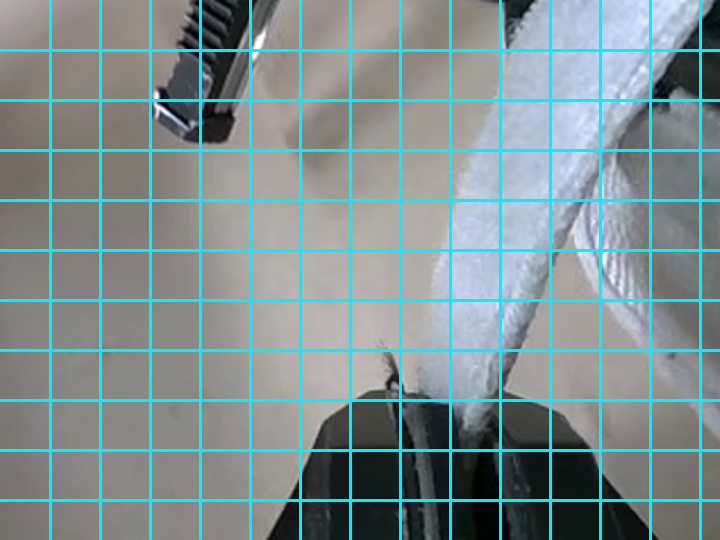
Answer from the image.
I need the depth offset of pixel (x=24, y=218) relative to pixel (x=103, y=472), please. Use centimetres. Roughly 4.9cm
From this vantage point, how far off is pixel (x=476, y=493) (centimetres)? Roughly 7.3cm
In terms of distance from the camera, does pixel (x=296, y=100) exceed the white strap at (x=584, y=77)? Yes
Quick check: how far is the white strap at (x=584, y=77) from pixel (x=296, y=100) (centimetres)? Roughly 11.8cm
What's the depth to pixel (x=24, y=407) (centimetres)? Roughly 18.4cm
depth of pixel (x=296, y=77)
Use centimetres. Roughly 18.4cm
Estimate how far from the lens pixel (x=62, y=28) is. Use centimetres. Roughly 23.8cm
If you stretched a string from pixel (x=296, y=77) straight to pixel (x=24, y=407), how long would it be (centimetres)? Roughly 8.9cm
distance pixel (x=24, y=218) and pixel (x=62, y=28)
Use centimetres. Roughly 5.7cm
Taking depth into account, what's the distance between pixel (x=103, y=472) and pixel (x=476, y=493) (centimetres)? Roughly 10.9cm
